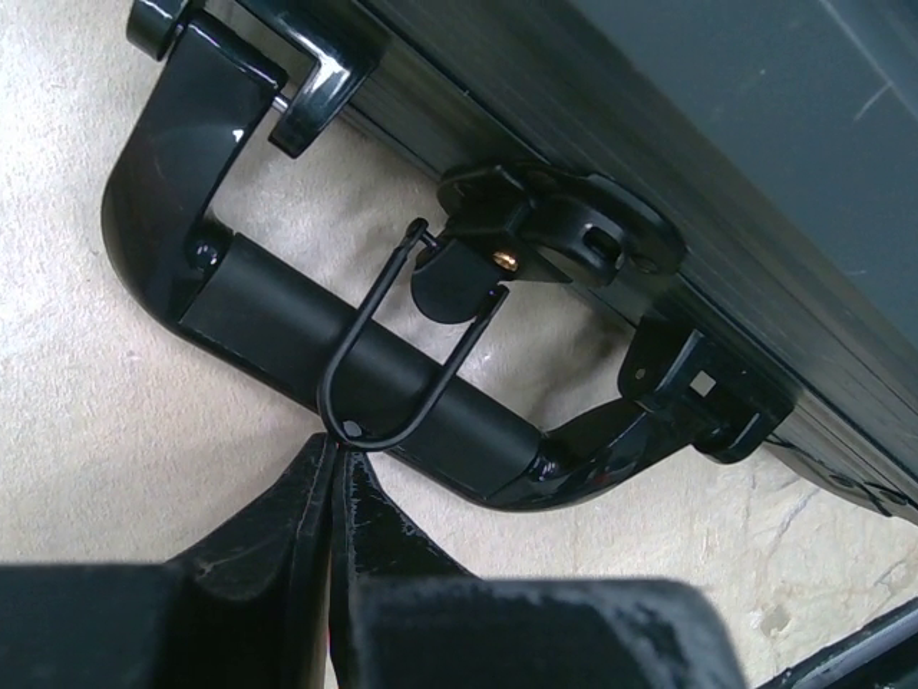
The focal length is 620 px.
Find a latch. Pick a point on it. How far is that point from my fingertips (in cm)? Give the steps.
Where the fingertips would meet: pixel (337, 449), depth ≈ 14.8 cm
Latch: pixel (548, 223), depth ≈ 10.3 cm
Forward = object depth − fingertip depth = 10.3 − 14.8 = -4.5 cm
Right of the fingertips ≈ 3.7 cm
Down from the fingertips ≈ -4.5 cm
Straight-line distance = √(forward² + right² + down²) = √((-4.5)² + 3.7² + (-4.5)²) = 7.4 cm
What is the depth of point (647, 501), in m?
0.19
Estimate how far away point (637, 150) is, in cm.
8.0
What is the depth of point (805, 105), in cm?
6.5
